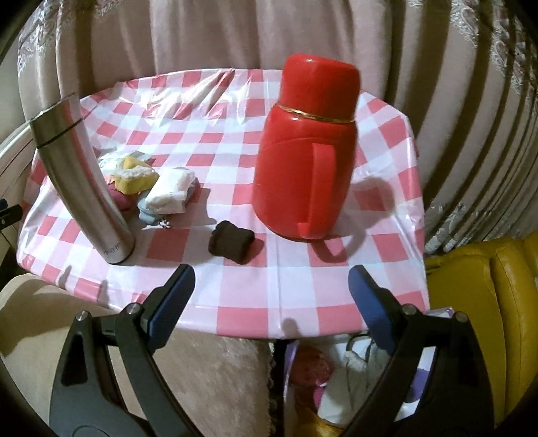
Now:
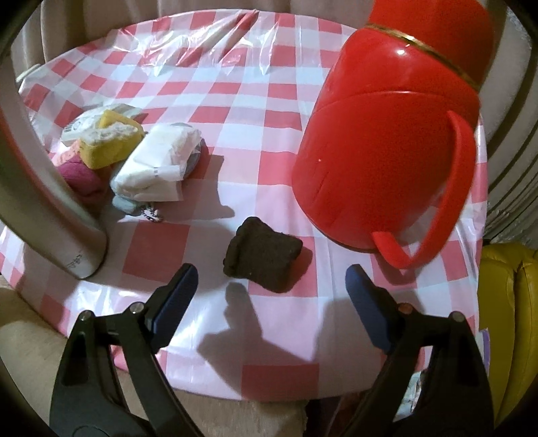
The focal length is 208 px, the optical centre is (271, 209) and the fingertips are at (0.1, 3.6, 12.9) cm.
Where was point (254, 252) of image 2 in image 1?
[225, 237]
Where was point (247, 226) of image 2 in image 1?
[221, 225]
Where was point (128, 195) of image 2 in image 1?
[152, 209]
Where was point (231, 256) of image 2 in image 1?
[212, 241]
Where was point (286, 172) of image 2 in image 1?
[250, 196]
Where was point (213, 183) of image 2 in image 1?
[203, 205]
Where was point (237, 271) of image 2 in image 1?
[216, 250]
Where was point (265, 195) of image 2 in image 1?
[236, 210]
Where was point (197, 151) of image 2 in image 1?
[193, 185]
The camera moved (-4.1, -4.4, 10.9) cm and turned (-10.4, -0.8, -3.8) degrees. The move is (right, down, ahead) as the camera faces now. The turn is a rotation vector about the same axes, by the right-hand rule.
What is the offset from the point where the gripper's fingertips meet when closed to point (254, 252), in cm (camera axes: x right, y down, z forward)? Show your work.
Same point in image 1: (225, 237)
Lens distortion: small
With the camera's turn undone = (225, 237) rotated by (10.4, 0.8, 3.8) degrees = (228, 196)
Disparity in y = 196 − 252 = -56 px
Pixels from centre = 196 − 209 = -13 px
Depth = (focal length × move down − pixels from centre × move ahead) / disparity = (208 × (-4.4) − (-13) × 10.9) / (-56) = (-915.2 − (-141.7)) / (-56) = -773.5 / (-56) = 13.8 cm
Right of the camera = (x − centre x) × depth / focal length = (254 − 271) × 13.8 / 208 = -1.1 cm
Down from the camera = (y − centre y) × depth / focal length = (252 − 209) × 13.8 / 208 = 2.9 cm
From the fingertips = (right, down, depth) − fingertips = (-1.1, 2.9, 13.8) − (0.1, 3.6, 12.9) = (-1.2, -0.7, 0.9) cm
Would closing now pinch that exact spot? maybe
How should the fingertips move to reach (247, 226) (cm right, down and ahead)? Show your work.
Same point in image 1: (221, 225)
Lens distortion: small
With the camera's turn undone = (221, 225) rotated by (10.4, 0.8, 3.8) degrees = (224, 184)
Disparity in y = 184 − 226 = -42 px
Pixels from centre = 184 − 209 = -25 px
Depth = (focal length × move down − pixels from centre × move ahead) / disparity = (208 × (-4.4) − (-25) × 10.9) / (-42) = (-915.2 − (-272.5)) / (-42) = -642.7 / (-42) = 15.3 cm
Right of the camera = (x − centre x) × depth / focal length = (247 − 271) × 15.3 / 208 = -1.8 cm
Down from the camera = (y − centre y) × depth / focal length = (226 − 209) × 15.3 / 208 = 1.3 cm
From the fingertips = (right, down, depth) − fingertips = (-1.8, 1.3, 15.3) − (0.1, 3.6, 12.9) = (-1.9, -2.3, 2.4) cm
Would closing now pinch that exact spot? no
